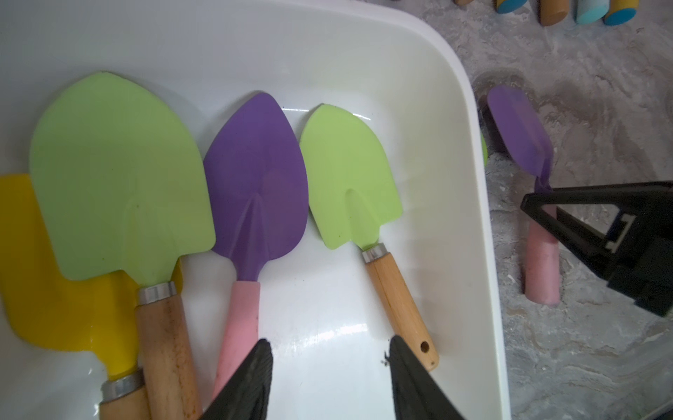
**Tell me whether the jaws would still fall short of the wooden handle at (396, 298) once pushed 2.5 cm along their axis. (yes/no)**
Yes.

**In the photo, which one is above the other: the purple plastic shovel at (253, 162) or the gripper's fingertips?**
The purple plastic shovel at (253, 162).

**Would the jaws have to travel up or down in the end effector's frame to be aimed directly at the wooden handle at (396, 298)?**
Down.

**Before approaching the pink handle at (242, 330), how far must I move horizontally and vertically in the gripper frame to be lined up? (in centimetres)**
5.1 cm to the left and 2.9 cm down.

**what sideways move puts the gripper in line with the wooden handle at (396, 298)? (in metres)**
0.046 m to the right.

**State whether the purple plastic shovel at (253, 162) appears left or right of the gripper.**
Left.

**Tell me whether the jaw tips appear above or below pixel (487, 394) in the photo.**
Above.

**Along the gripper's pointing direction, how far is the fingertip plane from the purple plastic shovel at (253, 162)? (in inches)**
About 3.3 in.

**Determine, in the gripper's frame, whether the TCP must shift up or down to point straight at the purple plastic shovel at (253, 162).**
Up.

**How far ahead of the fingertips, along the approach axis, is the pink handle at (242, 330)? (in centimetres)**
About 3.1 cm.

